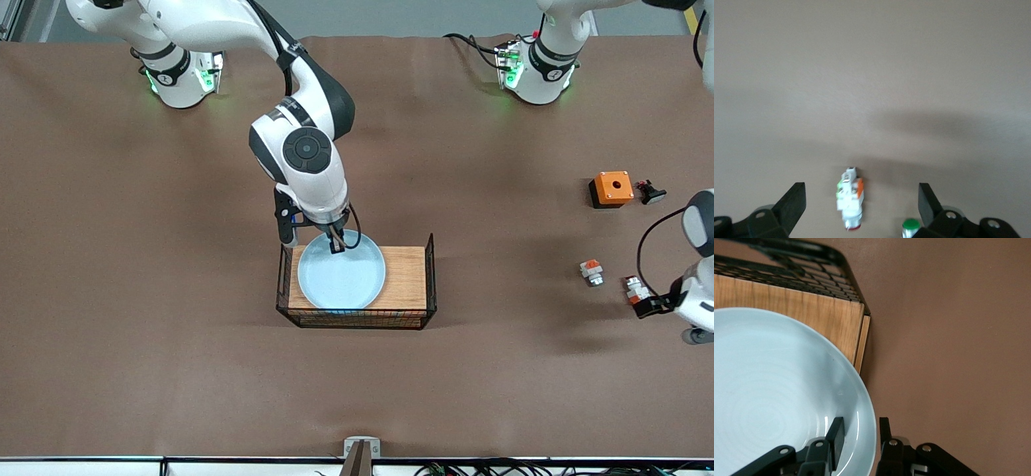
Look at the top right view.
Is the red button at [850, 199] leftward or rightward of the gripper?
Left
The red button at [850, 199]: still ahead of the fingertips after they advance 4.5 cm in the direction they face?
Yes
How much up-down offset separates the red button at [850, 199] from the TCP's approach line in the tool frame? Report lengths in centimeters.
Down: 5.0 cm
